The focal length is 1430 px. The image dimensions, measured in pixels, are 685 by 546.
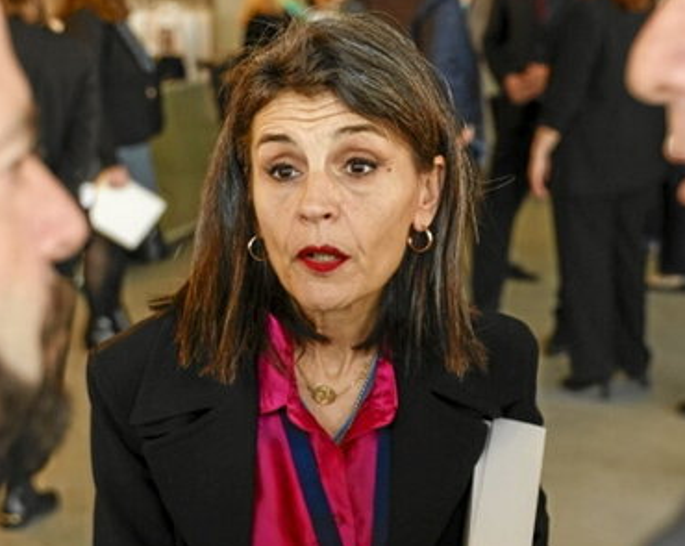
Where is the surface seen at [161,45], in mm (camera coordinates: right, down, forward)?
(-1048, -1321, 8275)

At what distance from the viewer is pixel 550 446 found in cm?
476

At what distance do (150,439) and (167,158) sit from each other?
5.88m

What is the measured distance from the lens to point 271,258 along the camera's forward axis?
5.90ft

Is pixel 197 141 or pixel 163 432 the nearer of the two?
pixel 163 432

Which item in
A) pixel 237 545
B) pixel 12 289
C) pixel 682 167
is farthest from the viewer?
pixel 682 167

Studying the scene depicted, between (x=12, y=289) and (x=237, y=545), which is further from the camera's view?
(x=237, y=545)

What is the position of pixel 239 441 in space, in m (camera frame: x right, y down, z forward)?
(-0.12, 0.19, 1.65)

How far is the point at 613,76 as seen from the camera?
5.10 metres

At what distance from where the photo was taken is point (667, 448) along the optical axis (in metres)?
4.81

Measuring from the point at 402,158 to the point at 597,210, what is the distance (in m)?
3.55

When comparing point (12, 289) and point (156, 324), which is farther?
point (156, 324)

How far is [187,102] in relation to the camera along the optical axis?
7.63 metres

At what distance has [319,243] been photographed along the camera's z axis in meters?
1.75

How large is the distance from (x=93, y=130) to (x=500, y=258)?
173 centimetres

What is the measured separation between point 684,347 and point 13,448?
5404 millimetres

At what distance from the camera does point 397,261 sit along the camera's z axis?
1.85 meters

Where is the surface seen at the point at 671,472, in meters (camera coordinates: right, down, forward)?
(1.05, 0.64, 4.61)

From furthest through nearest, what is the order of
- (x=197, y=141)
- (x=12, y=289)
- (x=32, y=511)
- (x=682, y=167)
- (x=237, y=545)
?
1. (x=197, y=141)
2. (x=682, y=167)
3. (x=32, y=511)
4. (x=237, y=545)
5. (x=12, y=289)

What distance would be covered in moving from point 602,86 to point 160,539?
3772 mm

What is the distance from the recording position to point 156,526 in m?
1.67

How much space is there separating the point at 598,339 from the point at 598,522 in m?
1.18

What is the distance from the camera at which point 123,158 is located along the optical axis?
19.7 ft
